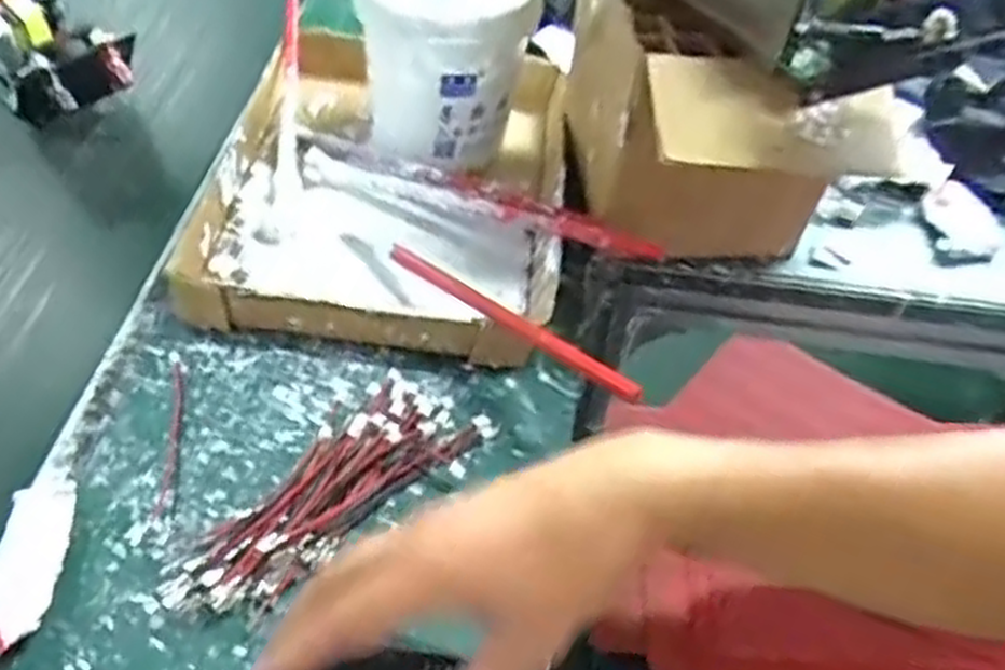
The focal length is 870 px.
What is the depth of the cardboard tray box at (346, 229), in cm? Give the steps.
Opposite edges: (182, 224), (559, 277)
Physical size ≈ 27.4 cm
Size in pixels = √((559 − 182)² + (277 − 224)²) = 381 px
Distance from the camera = focal length × physical size ÷ size in pixels = 870 × 27.4 ÷ 381 = 62.6 cm
